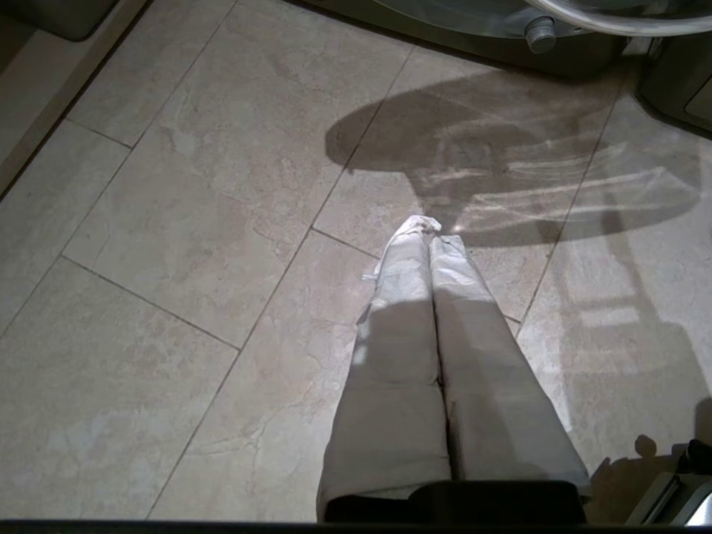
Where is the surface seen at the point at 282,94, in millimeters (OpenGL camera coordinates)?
(-120, 287, -814)

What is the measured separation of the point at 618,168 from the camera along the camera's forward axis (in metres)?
0.707

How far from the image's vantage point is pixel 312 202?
0.746m

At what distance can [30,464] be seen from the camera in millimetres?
681

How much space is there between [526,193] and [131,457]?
670mm

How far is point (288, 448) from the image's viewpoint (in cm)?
64.1

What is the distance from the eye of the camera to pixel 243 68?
0.839 m

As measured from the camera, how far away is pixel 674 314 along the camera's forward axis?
635 mm

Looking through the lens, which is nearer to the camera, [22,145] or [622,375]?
[622,375]

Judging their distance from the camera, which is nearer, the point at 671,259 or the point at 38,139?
the point at 671,259

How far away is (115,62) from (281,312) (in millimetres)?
557

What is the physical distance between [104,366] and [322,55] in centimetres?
59.9

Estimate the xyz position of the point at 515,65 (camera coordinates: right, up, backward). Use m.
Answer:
(0.261, 0.330, -0.778)

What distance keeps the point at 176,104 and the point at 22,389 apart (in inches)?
19.52

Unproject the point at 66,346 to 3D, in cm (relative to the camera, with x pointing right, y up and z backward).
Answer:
(-41.9, -11.6, -72.2)

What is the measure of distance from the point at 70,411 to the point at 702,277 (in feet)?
2.968

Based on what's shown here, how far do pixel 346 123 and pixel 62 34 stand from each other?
1.640 feet

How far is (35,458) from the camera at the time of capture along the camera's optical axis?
2.240 feet

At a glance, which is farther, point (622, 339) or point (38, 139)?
point (38, 139)

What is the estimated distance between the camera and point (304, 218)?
74.0 cm

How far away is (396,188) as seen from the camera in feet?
2.423
